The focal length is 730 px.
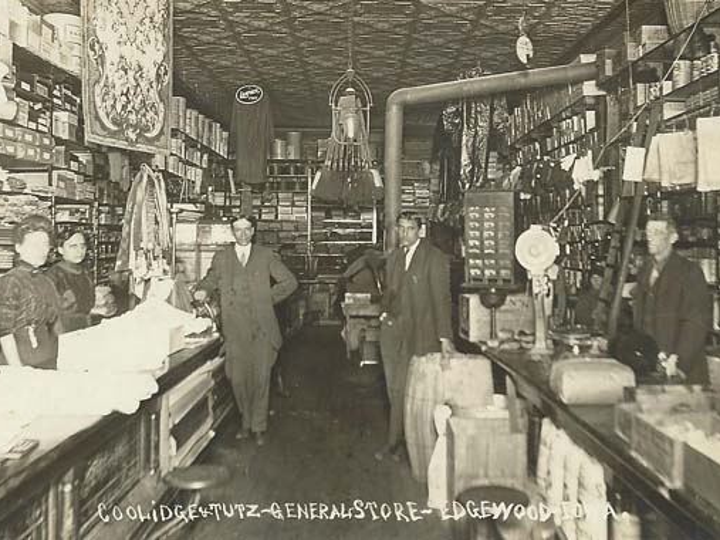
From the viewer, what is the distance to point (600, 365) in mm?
2736

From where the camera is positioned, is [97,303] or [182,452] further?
[97,303]

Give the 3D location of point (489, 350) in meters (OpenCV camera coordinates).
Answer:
(0.77, 0.48, 4.31)

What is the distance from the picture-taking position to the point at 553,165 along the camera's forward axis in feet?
22.3

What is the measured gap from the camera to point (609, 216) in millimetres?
5877

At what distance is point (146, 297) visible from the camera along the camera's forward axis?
4151 millimetres

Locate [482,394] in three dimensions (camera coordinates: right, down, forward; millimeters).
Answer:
(630, 641, 3743)

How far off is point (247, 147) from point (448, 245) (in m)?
2.62

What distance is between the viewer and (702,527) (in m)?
1.57

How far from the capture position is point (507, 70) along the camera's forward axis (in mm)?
7682

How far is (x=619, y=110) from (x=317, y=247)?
22.1ft

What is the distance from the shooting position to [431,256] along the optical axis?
185 inches

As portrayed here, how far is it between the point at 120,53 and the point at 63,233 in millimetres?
2485

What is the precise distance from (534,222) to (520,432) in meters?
4.96

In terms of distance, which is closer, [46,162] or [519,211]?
[46,162]

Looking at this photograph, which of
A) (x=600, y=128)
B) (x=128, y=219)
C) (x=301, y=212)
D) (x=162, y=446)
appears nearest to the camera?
(x=162, y=446)

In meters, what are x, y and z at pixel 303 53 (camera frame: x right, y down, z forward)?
(-0.55, -2.10, 7.06)

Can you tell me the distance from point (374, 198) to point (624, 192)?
3025 millimetres

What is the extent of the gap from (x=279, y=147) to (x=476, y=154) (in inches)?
182

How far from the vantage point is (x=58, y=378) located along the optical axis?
7.69ft

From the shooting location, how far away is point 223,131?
10393 mm

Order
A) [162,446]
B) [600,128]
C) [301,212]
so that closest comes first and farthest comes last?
[162,446] < [600,128] < [301,212]

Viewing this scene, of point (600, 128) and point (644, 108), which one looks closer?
point (644, 108)
